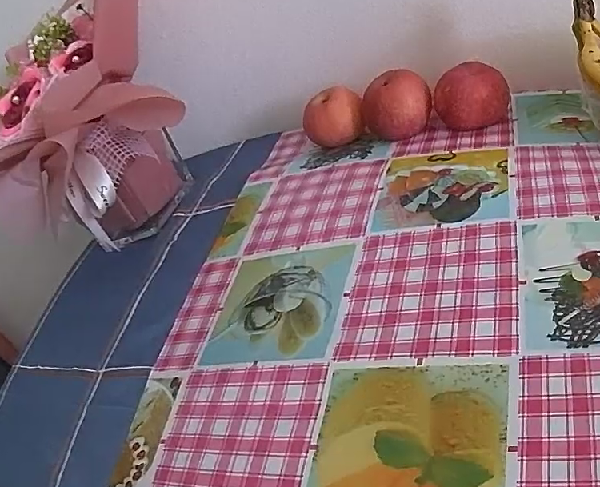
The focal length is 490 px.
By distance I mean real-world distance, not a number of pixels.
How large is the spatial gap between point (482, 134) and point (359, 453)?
0.353 metres

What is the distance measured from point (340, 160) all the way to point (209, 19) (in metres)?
0.281

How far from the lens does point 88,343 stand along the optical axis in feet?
1.604

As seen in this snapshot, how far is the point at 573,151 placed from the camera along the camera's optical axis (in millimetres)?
399

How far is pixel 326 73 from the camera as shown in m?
0.604

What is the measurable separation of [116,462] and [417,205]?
32.1cm

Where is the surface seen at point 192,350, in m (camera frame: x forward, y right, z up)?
(0.398, -0.091, -0.084)

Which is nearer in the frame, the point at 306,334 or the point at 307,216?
the point at 306,334

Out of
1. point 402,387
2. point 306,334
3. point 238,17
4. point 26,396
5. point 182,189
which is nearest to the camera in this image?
point 402,387

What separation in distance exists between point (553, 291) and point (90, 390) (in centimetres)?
40.7

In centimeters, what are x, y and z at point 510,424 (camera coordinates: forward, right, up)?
(23.5, 11.3, -9.6)

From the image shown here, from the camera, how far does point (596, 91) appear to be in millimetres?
364

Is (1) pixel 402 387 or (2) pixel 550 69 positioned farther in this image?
(2) pixel 550 69

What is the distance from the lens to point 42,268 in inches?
43.33

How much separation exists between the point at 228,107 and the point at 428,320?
47.8 centimetres

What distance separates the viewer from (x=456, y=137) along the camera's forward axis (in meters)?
0.487

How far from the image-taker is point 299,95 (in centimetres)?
63.5

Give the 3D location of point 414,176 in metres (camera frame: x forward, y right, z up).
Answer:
(0.444, 0.102, 0.064)

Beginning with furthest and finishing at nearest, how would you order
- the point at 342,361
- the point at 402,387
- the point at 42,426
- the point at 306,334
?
the point at 42,426 > the point at 306,334 > the point at 342,361 > the point at 402,387

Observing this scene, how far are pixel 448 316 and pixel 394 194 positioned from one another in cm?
15.3

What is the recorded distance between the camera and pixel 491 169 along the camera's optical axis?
0.412 metres

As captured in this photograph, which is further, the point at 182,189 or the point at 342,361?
the point at 182,189

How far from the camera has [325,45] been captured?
582 mm
